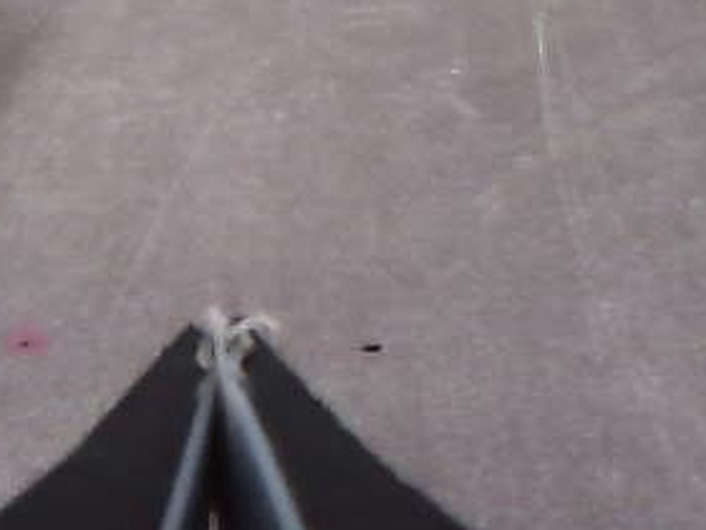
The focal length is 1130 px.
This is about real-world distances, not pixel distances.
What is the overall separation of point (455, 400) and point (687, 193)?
0.118 metres

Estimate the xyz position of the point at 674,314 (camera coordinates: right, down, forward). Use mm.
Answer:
(84, 12, 317)

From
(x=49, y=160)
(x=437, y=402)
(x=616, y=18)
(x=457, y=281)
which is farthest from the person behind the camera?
(x=616, y=18)

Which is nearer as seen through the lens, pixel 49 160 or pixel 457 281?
pixel 457 281

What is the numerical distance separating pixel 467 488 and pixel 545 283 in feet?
0.248

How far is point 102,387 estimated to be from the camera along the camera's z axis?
0.279 meters

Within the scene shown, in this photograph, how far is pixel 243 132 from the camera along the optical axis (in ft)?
1.201

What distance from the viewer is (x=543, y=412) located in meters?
0.287

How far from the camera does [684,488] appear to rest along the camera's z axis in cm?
27.4

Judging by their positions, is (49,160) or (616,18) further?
(616,18)

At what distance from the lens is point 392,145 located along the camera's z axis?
36.6 cm

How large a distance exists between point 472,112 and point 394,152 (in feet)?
0.124

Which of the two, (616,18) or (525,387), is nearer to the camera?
(525,387)

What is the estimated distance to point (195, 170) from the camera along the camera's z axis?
34.9 cm

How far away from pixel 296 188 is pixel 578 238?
83 millimetres

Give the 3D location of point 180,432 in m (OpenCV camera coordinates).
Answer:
(-0.015, 0.015, 0.101)

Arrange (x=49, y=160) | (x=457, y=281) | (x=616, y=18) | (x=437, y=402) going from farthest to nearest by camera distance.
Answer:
(x=616, y=18), (x=49, y=160), (x=457, y=281), (x=437, y=402)

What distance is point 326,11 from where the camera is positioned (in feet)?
1.418

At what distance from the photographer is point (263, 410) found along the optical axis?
106 millimetres

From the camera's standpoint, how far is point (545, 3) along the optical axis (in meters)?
0.447

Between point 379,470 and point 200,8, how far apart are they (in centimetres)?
35.4

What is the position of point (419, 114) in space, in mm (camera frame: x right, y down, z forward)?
(23, -50, 382)

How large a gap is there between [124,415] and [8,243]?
0.741 feet
